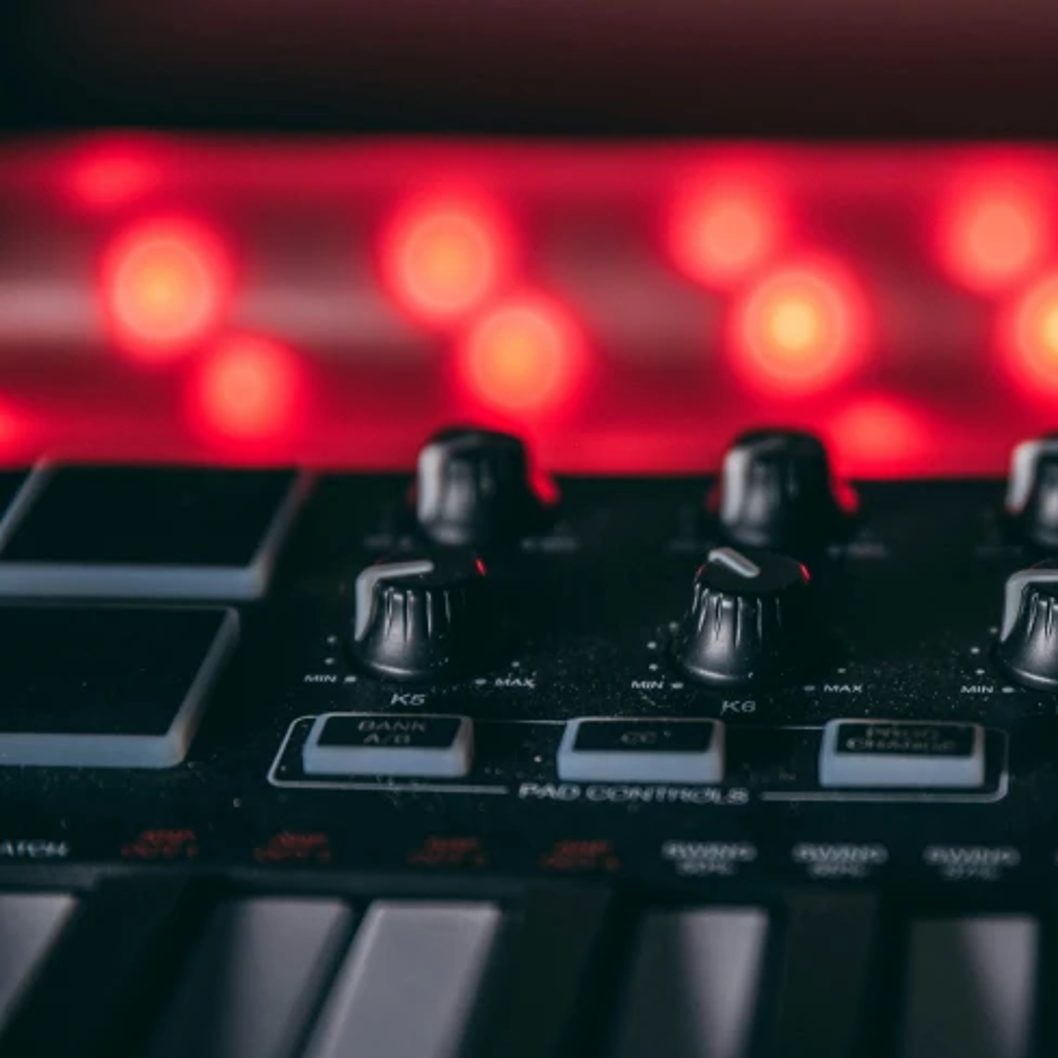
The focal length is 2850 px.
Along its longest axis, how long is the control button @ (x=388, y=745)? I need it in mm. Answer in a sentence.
The estimate for the length of the control button @ (x=388, y=745) is 14 millimetres.
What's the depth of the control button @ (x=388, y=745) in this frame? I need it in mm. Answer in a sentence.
The estimated depth of the control button @ (x=388, y=745) from the camera is 249 millimetres.
